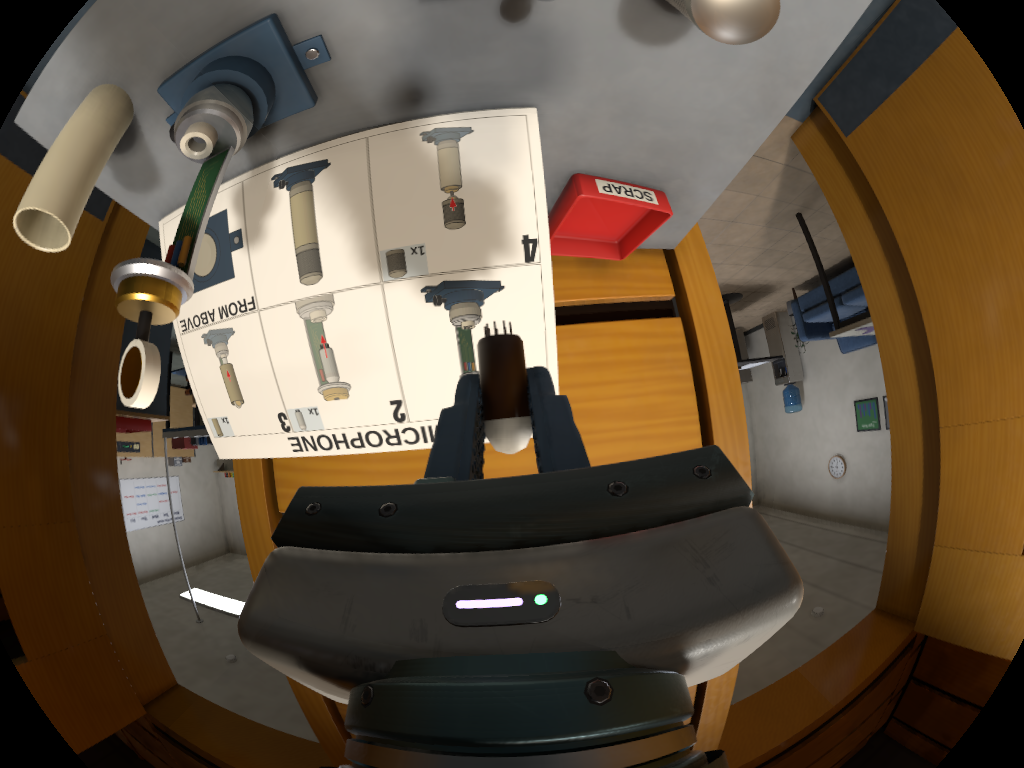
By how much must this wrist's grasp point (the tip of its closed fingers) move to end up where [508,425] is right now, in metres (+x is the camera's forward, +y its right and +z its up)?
(-0.024, 0.002, -0.015)

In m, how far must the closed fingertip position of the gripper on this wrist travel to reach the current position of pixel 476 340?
0.137

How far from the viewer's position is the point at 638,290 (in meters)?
0.497

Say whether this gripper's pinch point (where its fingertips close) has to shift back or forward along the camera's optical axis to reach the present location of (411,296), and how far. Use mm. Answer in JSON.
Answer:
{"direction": "forward", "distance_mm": 110}

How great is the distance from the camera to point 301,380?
293 millimetres

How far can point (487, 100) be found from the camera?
213 mm

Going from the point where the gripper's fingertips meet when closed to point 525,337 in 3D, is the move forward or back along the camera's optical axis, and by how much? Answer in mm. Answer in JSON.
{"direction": "forward", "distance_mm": 131}

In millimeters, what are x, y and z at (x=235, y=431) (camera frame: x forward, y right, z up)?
(307, -320, -55)

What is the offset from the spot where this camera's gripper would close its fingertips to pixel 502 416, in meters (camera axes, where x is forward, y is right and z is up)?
(-0.023, -0.001, -0.011)

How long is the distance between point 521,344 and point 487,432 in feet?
0.134

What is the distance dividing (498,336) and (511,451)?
0.049m

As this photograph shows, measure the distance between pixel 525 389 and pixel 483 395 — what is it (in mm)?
18

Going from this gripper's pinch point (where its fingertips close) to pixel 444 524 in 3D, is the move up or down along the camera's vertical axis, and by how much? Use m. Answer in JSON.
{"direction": "down", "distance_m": 0.026}

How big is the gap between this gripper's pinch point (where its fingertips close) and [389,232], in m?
0.183

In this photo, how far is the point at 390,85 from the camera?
181 millimetres

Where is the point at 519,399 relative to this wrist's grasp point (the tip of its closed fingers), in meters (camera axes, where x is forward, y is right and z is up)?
(-0.021, 0.006, -0.004)

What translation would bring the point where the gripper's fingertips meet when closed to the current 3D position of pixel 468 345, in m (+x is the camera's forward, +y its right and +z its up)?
(0.130, -0.034, 0.035)

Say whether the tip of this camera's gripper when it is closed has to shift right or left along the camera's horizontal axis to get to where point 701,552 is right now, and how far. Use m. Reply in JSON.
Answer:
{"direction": "right", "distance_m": 0.037}

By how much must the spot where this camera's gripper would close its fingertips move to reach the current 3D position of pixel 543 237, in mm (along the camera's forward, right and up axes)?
(100, 29, 122)

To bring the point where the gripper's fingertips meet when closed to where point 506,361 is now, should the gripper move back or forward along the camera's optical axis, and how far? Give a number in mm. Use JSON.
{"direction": "back", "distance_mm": 20}
